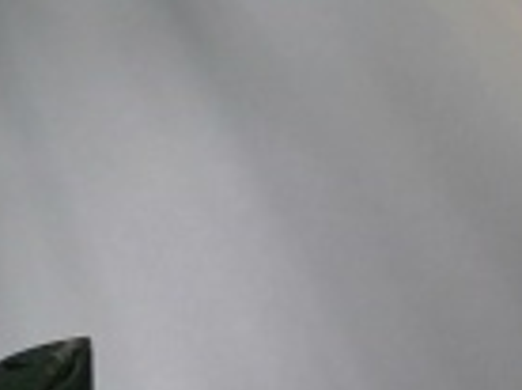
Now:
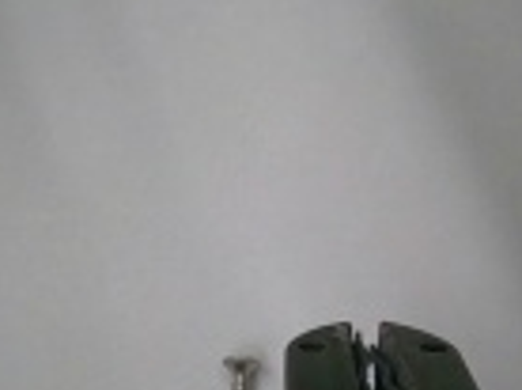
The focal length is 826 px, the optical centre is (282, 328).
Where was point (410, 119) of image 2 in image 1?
[325, 346]
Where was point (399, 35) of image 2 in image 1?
[313, 281]
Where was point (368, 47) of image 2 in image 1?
[291, 291]
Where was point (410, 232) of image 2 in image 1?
out of view
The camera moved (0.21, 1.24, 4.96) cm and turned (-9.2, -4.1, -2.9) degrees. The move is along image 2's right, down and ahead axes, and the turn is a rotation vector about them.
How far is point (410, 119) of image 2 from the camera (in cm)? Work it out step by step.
Match in image 1: (325, 346)
Lens distortion: small
With the camera's turn undone = (325, 346) rotated by (9.2, 4.1, 2.9) degrees = (388, 216)
Disparity in y = 216 - 119 = 97 px
Pixels from centre = 216 - 328 = -112 px
Depth = (focal length · move down - pixels from centre · move ahead) / disparity = (826 · 1.24 - (-112) · 4.96) / 97 = (1024.24 - (-555.52)) / 97 = 1579.76 / 97 = 16.3 cm
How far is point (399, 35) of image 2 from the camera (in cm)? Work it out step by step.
Match in image 1: (313, 281)
Lens distortion: small
With the camera's turn undone = (313, 281) rotated by (9.2, 4.1, 2.9) degrees = (380, 148)
Disparity in y = 148 - 35 = 113 px
Pixels from centre = 148 - 328 = -180 px
Depth = (focal length · move down - pixels from centre · move ahead) / disparity = (826 · 1.24 - (-180) · 4.96) / 113 = (1024.24 - (-892.8)) / 113 = 1917.04 / 113 = 17.0 cm
